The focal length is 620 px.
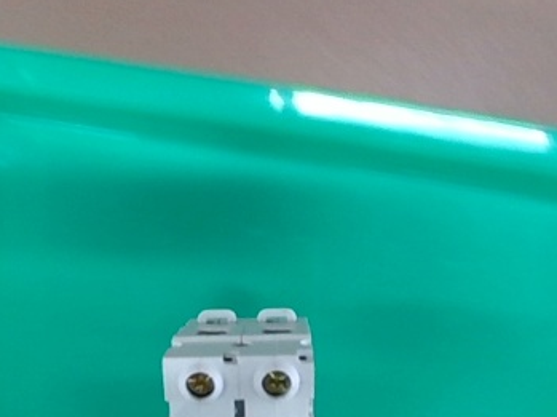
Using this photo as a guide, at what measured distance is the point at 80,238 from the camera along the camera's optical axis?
0.802 feet

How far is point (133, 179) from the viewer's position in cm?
24.1

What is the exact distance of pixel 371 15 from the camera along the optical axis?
8.99 inches

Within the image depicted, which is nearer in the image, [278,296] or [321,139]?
[321,139]

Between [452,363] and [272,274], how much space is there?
3.12 inches

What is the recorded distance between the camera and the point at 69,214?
9.60 inches

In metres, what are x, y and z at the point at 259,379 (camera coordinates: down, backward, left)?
(0.041, -0.145, 0.005)

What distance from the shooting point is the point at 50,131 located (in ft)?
0.788

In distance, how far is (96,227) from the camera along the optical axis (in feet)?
0.799

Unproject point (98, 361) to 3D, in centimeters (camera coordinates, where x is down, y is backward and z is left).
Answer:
(6.3, -24.9, 7.4)

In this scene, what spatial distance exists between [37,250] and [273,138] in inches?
4.18

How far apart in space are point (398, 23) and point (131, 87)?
9.7 centimetres

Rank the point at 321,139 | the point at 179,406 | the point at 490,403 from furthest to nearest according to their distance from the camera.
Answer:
1. the point at 490,403
2. the point at 321,139
3. the point at 179,406

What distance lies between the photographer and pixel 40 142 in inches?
9.52

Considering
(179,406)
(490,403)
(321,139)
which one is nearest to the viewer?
(179,406)

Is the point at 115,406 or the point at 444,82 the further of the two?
the point at 115,406

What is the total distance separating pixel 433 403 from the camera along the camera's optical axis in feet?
0.789

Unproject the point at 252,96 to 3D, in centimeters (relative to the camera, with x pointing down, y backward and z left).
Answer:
(-3.6, -20.6, 0.8)

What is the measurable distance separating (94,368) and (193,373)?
0.122 metres

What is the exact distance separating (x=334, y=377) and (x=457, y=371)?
0.049m

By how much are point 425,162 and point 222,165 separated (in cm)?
7.5

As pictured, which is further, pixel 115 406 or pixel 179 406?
pixel 115 406

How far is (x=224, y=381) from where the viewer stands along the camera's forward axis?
5.70 inches
